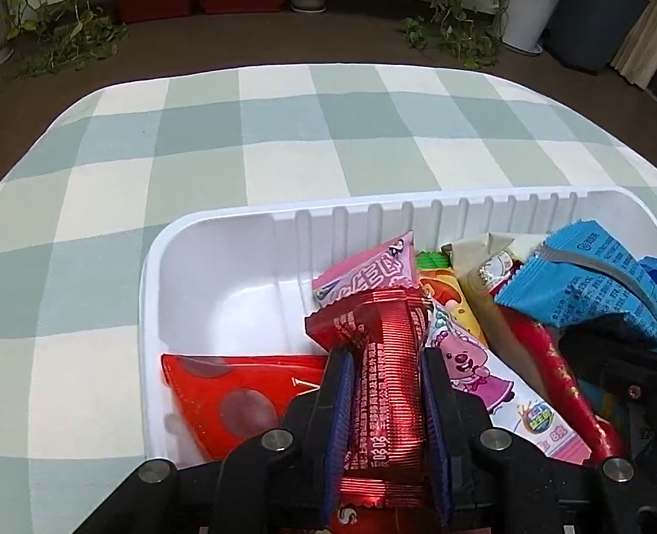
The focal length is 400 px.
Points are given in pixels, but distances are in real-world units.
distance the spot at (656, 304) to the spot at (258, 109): 26.7 cm
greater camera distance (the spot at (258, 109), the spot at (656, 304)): the spot at (258, 109)
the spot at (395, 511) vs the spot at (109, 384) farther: the spot at (109, 384)
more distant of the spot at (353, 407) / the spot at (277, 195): the spot at (277, 195)
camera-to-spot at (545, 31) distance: 172.6 cm
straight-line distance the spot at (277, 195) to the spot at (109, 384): 13.3 cm
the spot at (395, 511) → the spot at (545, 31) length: 241.7 cm
